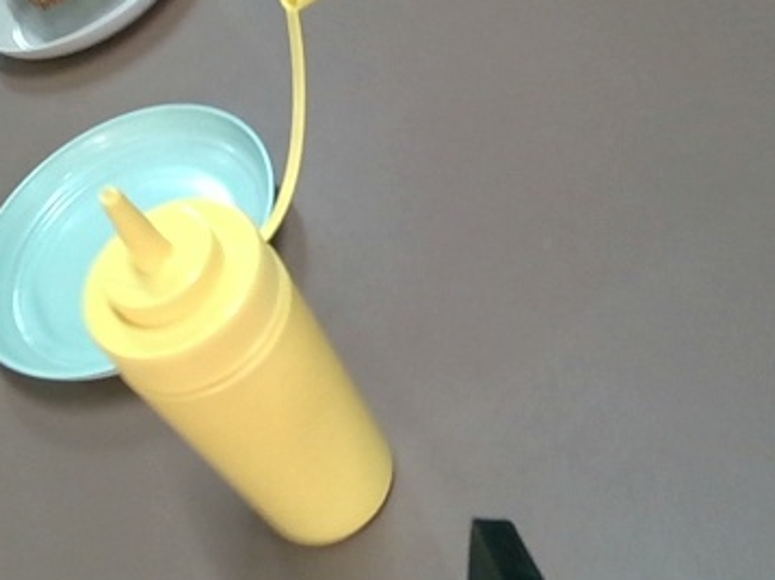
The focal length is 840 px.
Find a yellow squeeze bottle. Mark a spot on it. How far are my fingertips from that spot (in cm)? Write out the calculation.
Where the fingertips would meet: at (231, 537), depth ≈ 16.4 cm
Yellow squeeze bottle: at (198, 310), depth ≈ 24.3 cm
Forward = object depth - fingertip depth = 24.3 - 16.4 = 7.9 cm
Right of the fingertips ≈ -1.5 cm
Down from the fingertips ≈ -3.7 cm
Straight-line distance = √(forward² + right² + down²) = √(7.9² + (-1.5)² + (-3.7)²) = 8.9 cm
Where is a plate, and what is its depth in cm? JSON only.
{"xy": [174, 152], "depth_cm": 53.5}
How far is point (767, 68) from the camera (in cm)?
43.3
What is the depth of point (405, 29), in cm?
55.3
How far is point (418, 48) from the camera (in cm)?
53.6
